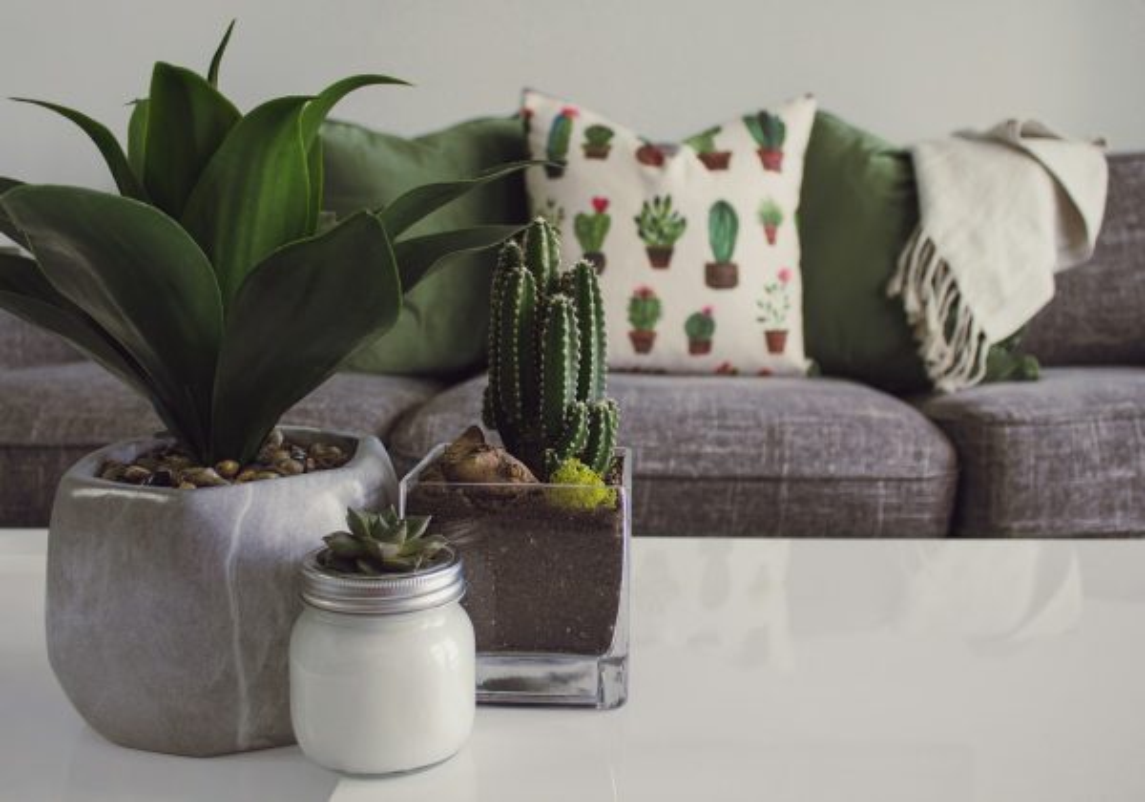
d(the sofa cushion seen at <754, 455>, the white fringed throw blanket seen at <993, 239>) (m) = 0.54
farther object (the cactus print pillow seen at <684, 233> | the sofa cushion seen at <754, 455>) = cactus print pillow
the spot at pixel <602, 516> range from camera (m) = 1.36
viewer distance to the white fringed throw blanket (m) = 2.47
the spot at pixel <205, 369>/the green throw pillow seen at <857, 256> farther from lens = green throw pillow seen at <857, 256>
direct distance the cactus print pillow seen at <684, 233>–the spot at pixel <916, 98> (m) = 0.69
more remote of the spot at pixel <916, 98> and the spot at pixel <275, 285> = spot at pixel <916, 98>
